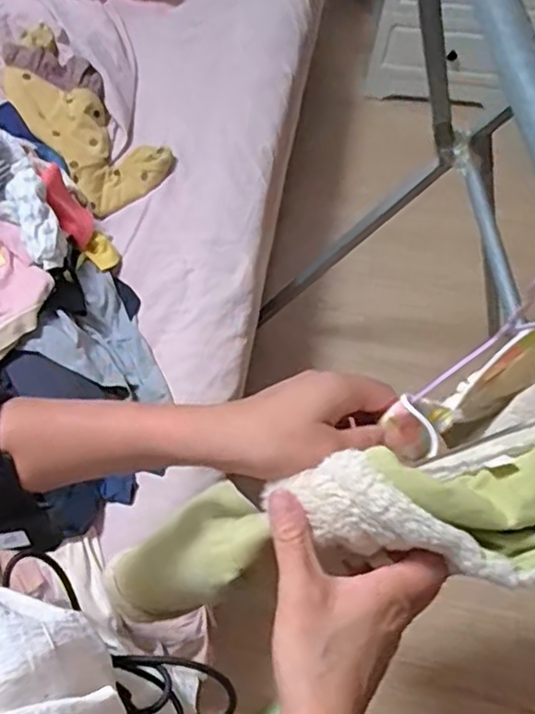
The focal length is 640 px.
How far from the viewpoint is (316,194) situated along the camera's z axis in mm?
2186

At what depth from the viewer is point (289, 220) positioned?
2.243 meters

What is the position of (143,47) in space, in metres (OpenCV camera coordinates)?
(-0.268, -0.656, 1.373)

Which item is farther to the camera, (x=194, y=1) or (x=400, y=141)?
(x=400, y=141)

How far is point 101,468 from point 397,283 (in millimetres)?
1289

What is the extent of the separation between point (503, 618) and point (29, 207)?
3.965 feet

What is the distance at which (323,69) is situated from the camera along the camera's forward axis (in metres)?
2.022

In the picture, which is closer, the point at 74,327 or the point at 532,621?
the point at 74,327

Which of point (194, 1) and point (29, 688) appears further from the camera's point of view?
point (194, 1)

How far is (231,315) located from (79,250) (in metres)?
0.285

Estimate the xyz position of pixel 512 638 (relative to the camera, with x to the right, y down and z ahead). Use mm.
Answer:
(492, 576, 1360)

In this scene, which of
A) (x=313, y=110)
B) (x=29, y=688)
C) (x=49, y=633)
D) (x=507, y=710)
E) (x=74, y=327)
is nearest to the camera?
(x=29, y=688)

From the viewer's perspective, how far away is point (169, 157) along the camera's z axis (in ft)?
4.056

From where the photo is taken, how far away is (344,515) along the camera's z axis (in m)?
0.373

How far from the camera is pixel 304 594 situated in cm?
36.3

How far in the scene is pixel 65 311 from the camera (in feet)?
3.240

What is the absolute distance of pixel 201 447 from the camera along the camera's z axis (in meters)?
0.381

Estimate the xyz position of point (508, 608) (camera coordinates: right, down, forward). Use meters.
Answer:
(0.487, 0.517, 1.370)

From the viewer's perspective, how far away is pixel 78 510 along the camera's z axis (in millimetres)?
893

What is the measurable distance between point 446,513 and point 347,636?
0.089m

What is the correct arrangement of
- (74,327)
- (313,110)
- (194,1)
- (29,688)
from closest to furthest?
(29,688), (74,327), (194,1), (313,110)

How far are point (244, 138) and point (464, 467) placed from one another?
1.030 meters

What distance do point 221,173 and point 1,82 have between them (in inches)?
18.38
